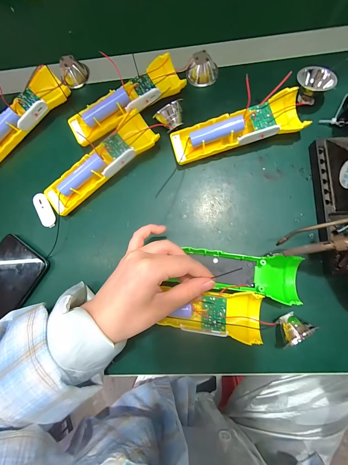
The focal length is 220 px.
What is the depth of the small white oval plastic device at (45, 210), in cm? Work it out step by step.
Edge pixels: (37, 193), (52, 227)
Actual size ≈ 5.0 cm
Size in pixels = √((52 − 37)² + (227 − 193)²) = 37 px
Depth = focal length × actual size ÷ size in pixels = 220 × 5.0 ÷ 37 = 29.7 cm
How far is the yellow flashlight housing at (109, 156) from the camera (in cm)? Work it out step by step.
Edge pixels: (54, 210), (146, 123)
Actual size ≈ 16.6 cm
Size in pixels = √((146 − 54)² + (210 − 123)²) = 127 px
Depth = focal length × actual size ÷ size in pixels = 220 × 16.6 ÷ 127 = 28.8 cm
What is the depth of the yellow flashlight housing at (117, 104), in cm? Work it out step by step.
Edge pixels: (73, 135), (175, 69)
Actual size ≈ 16.3 cm
Size in pixels = √((175 − 73)² + (135 − 69)²) = 121 px
Depth = focal length × actual size ÷ size in pixels = 220 × 16.3 ÷ 121 = 29.6 cm
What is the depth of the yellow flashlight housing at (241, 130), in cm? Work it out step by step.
Edge pixels: (174, 155), (295, 108)
Actual size ≈ 16.3 cm
Size in pixels = √((295 − 174)² + (155 − 108)²) = 130 px
Depth = focal length × actual size ÷ size in pixels = 220 × 16.3 ÷ 130 = 27.6 cm
